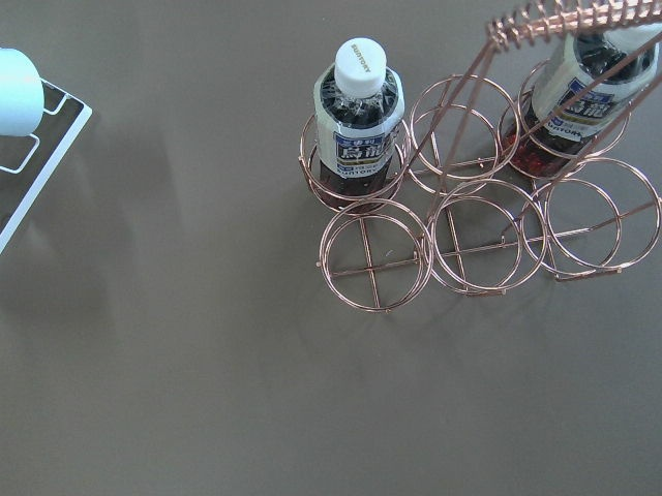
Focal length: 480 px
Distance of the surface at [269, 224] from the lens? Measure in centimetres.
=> 49.1
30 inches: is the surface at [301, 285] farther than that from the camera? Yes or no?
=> no
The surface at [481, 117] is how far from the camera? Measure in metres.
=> 0.484
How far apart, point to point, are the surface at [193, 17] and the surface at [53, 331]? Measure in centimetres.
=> 36.5
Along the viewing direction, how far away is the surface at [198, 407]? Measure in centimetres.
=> 47.0
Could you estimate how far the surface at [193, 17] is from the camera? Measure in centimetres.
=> 52.6
